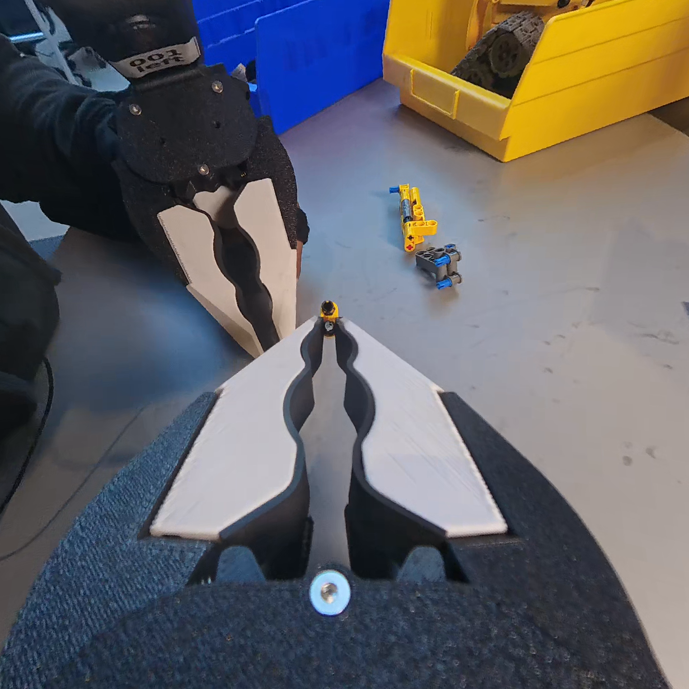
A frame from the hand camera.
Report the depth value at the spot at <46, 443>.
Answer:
Approx. 198mm
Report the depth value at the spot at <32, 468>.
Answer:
Approx. 190mm
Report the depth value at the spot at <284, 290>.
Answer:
Approx. 207mm
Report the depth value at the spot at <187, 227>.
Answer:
Approx. 198mm
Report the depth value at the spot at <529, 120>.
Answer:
Approx. 317mm
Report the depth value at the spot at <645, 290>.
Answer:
Approx. 234mm
